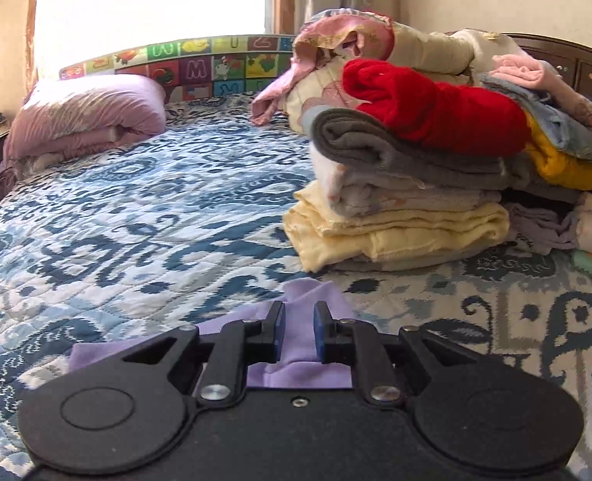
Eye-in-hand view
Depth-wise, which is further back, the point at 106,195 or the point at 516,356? the point at 106,195
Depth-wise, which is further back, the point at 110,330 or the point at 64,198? the point at 64,198
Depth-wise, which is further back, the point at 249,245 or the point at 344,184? the point at 249,245
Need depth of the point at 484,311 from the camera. 0.252 metres
